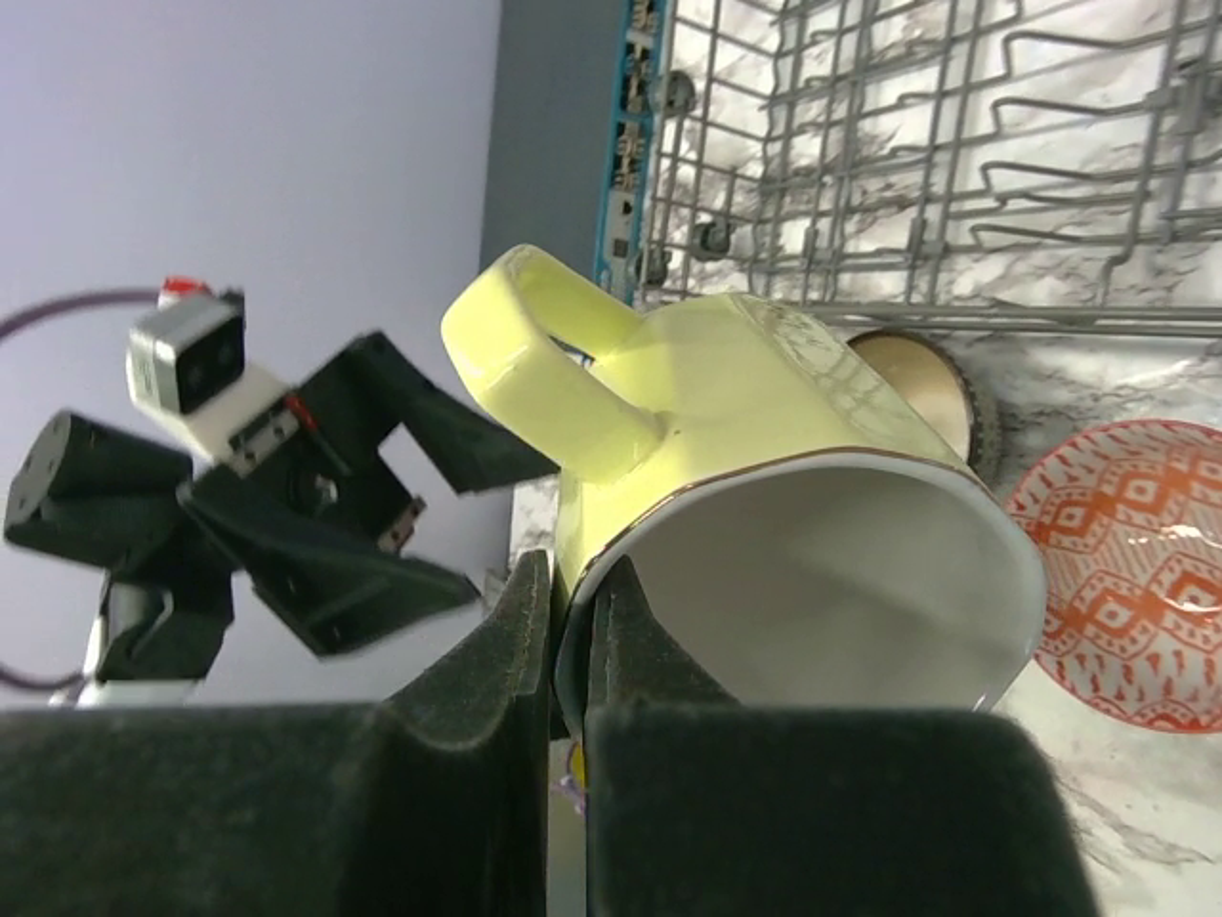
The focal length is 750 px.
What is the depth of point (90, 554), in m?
0.358
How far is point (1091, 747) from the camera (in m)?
0.352
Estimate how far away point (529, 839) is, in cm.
6.5
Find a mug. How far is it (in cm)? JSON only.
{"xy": [816, 545], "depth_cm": 17.2}
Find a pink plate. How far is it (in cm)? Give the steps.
Position in the image: (1117, 507)
Edge pixels: (1115, 425), (1115, 717)
Apparent size = 717 − 425 = 292 px
True size ≈ 11.6 cm
Distance = focal length × true size / apparent size = 750 × 11.6 / 292 = 29.8 cm
